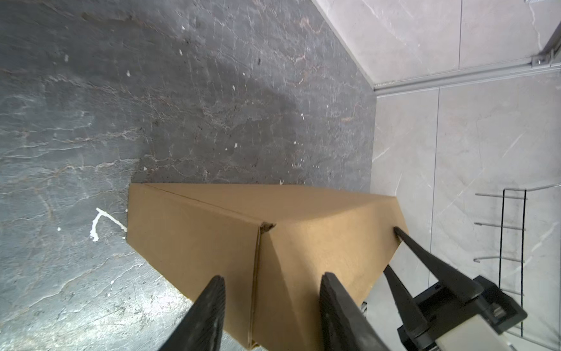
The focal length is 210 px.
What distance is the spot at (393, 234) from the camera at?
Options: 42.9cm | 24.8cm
24.8cm
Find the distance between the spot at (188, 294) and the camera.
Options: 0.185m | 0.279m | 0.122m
0.122m
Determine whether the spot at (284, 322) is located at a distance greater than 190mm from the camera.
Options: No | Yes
No
